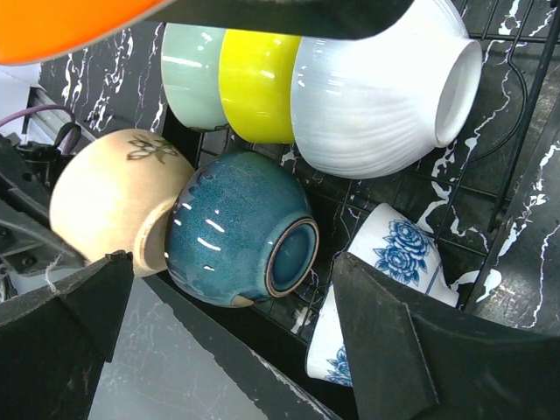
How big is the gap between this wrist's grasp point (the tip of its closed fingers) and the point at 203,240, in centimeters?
10.1

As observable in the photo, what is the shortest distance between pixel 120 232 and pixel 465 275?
236mm

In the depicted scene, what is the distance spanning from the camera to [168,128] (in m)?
0.358

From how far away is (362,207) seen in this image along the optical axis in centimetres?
31.2

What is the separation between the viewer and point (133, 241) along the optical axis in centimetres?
24.2

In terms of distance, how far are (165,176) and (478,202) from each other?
21.2 centimetres

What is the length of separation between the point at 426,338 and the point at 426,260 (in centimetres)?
14.2

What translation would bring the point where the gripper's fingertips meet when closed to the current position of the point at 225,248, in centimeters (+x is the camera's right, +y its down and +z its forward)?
(-1.6, 0.5, 9.5)

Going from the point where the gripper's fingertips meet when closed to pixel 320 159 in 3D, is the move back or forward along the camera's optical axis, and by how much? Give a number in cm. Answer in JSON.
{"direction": "forward", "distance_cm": 7.2}

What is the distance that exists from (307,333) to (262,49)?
0.244m

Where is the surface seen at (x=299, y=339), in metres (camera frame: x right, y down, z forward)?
(0.017, 0.118, 0.345)

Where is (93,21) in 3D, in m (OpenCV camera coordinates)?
(-0.031, -0.031, 0.060)

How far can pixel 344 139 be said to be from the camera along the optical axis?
20.1cm

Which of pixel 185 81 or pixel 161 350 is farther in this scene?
pixel 161 350

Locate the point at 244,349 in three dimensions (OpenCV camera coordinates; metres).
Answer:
(-0.038, 0.145, 0.390)

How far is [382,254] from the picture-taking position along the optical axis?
0.199 metres

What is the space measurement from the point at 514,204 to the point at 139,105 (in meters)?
0.429

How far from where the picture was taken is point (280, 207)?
25.4 centimetres

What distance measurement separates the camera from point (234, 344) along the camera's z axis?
0.397m

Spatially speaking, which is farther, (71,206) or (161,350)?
(161,350)

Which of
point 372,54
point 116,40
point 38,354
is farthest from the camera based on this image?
point 116,40

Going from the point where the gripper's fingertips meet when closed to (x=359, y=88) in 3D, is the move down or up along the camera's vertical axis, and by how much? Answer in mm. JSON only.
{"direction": "up", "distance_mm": 77}

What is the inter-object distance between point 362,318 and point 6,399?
8.9cm

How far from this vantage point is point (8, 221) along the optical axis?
0.824ft

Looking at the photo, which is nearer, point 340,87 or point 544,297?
point 340,87

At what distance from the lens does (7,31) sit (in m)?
0.067

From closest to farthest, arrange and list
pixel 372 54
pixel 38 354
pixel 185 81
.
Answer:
1. pixel 38 354
2. pixel 372 54
3. pixel 185 81
